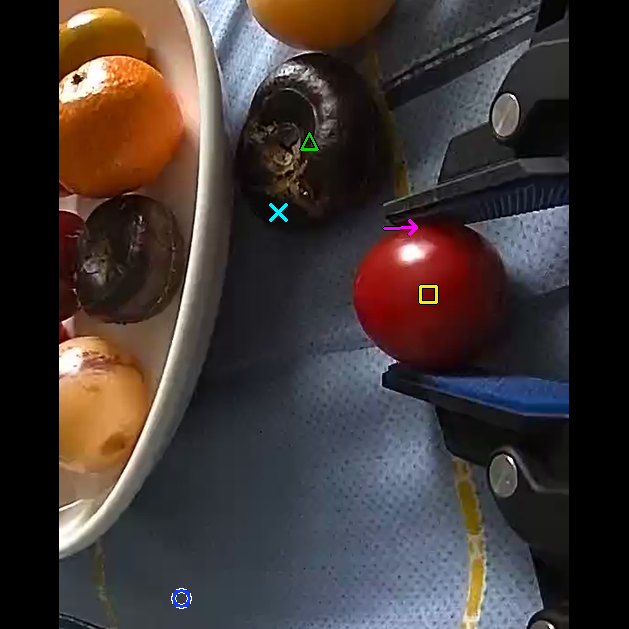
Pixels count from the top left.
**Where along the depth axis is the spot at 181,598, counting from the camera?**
174 millimeters

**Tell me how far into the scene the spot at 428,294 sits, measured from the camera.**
103 millimeters

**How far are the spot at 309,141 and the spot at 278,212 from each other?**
20 millimeters

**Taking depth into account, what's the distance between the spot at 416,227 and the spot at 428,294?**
16 millimeters

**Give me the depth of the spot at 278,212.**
143 millimeters

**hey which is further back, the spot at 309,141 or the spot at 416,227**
the spot at 309,141

